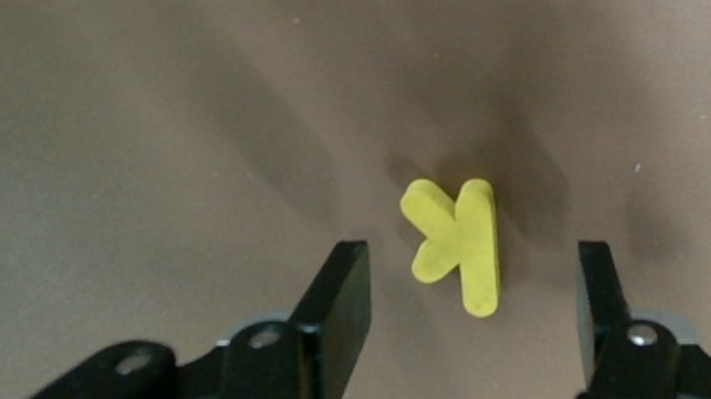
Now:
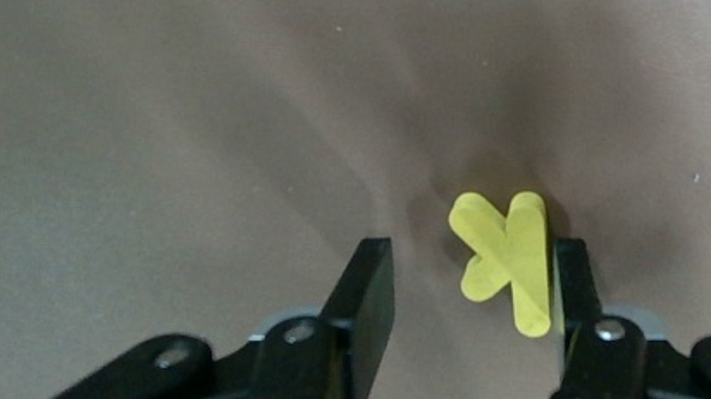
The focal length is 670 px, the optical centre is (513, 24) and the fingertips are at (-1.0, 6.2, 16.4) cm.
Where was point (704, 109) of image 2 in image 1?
[683, 101]
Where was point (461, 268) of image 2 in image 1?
[413, 251]
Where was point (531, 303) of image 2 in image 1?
[478, 285]
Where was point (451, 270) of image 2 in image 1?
[404, 253]
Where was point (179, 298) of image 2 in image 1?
[141, 278]
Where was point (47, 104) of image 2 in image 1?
[12, 89]
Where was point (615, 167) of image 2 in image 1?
[585, 158]
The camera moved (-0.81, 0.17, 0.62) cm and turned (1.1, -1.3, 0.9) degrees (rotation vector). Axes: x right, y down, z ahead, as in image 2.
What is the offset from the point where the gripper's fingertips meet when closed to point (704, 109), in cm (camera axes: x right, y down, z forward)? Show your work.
In image 1: (683, 101)
Lens distortion: small
With the camera's turn undone = (683, 101) rotated by (-1.1, 1.3, -0.9) degrees = (701, 112)
Disparity in x = 701 − 704 = -3 px, too small to triangulate
Estimated depth ≈ 15.0 cm
Right of the camera = (x − centre x) × depth ÷ focal length = (704 − 513) × 15.0 ÷ 670 = 4.3 cm
Down from the camera = (y − centre y) × depth ÷ focal length = (109 − 24) × 15.0 ÷ 670 = 1.9 cm
Offset = (right, down, depth) − fingertips = (4.3, 1.9, 15.0) − (-1.0, 6.2, 16.4) = (5.3, -4.3, -1.4) cm
Between the fingers? no
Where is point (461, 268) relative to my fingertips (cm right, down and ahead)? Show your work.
In image 1: (413, 251)
Lens distortion: small
With the camera's turn undone = (413, 251) rotated by (-1.1, 1.3, -0.9) degrees = (432, 266)
Disparity in x = 432 − 461 = -29 px
Pixels from centre = 432 − 513 = -81 px
Depth = (focal length × move right − pixels from centre × move ahead) ÷ disparity = (670 × (-0.81) − (-81) × 0.62) ÷ (-29) = (-542.7 − (-50.22)) ÷ (-29) = -492.48 ÷ (-29) = 17.0 cm
Right of the camera = (x − centre x) × depth ÷ focal length = (461 − 513) × 17.0 ÷ 670 = -1.3 cm
Down from the camera = (y − centre y) × depth ÷ focal length = (268 − 24) × 17.0 ÷ 670 = 6.2 cm
Offset = (right, down, depth) − fingertips = (-1.3, 6.2, 17.0) − (-1.0, 6.2, 16.4) = (-0.3, 0.0, 0.6) cm
Between the fingers? maybe
